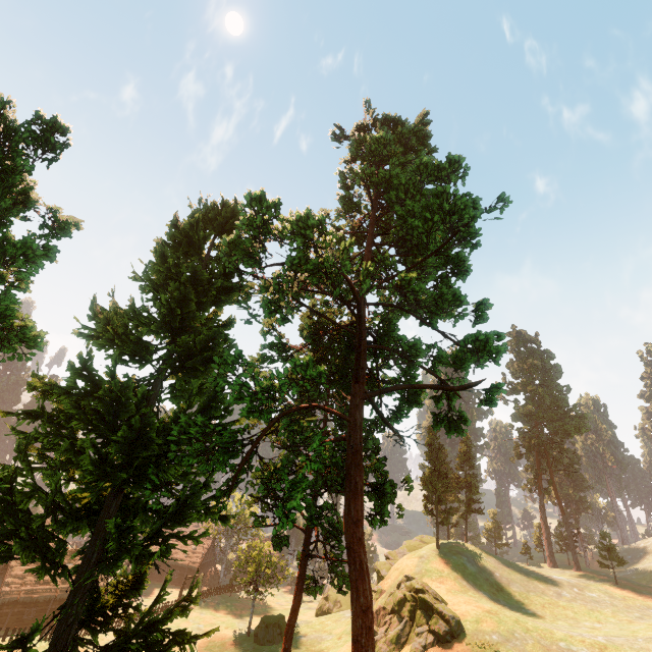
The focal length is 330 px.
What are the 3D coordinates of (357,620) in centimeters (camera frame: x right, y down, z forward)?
(103, 975, 1077)

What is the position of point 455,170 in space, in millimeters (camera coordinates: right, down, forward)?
(6649, -7953, 16688)

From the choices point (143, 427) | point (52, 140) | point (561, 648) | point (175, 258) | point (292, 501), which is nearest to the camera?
point (52, 140)

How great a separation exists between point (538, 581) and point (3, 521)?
56.0 metres

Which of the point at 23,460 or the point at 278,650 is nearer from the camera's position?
the point at 23,460

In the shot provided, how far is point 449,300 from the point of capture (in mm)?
16469

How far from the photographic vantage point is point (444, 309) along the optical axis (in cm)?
1702

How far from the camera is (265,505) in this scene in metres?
21.1

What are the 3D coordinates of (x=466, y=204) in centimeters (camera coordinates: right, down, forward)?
(665, -578, 1548)

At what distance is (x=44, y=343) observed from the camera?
8195 millimetres

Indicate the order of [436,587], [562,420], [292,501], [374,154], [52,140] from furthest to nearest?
[562,420], [436,587], [374,154], [292,501], [52,140]

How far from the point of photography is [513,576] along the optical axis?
42188 millimetres

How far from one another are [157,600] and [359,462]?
1076 centimetres

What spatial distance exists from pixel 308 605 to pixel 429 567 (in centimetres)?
3183

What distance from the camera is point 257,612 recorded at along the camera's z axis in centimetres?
5206

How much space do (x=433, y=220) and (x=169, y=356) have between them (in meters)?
14.5

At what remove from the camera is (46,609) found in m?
43.4

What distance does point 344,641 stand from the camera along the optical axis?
119ft

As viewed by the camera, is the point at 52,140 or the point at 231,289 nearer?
the point at 52,140

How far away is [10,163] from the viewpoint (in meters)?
8.53

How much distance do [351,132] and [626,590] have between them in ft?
210

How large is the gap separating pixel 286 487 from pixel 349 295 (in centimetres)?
1512
